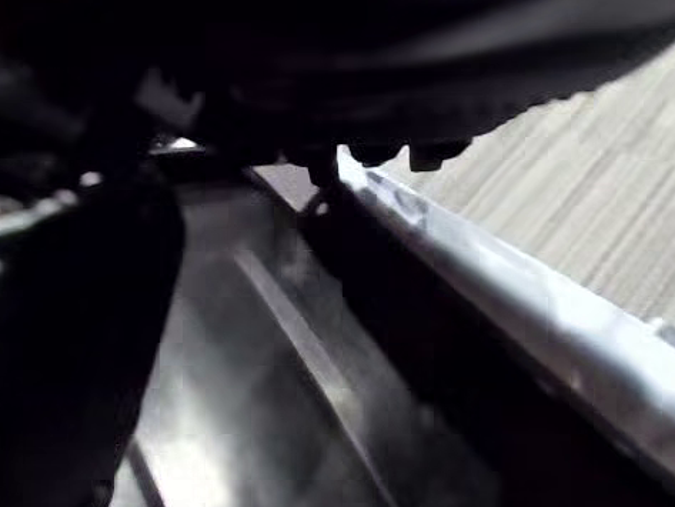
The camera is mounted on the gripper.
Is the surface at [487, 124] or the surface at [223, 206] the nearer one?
Should be the surface at [487, 124].
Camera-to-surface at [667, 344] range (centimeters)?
11.4 centimeters from the camera.
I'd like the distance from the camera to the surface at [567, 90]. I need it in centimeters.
Looks like 6.5 centimeters.
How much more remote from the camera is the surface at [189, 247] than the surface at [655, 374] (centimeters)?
About 7.2 centimeters further away.
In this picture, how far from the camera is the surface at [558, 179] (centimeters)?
Close to 83.3 centimeters.
